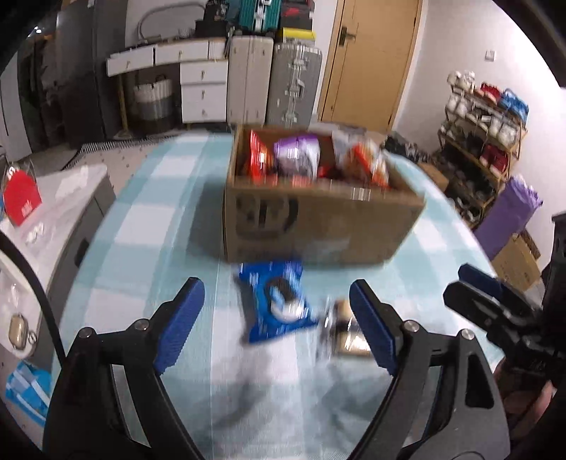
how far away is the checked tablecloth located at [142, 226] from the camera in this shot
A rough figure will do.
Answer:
294 mm.
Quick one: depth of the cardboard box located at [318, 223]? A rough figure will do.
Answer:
231 mm.
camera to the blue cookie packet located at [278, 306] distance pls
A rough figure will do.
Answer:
213 mm.
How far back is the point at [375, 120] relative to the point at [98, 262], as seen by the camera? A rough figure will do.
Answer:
2578 mm.
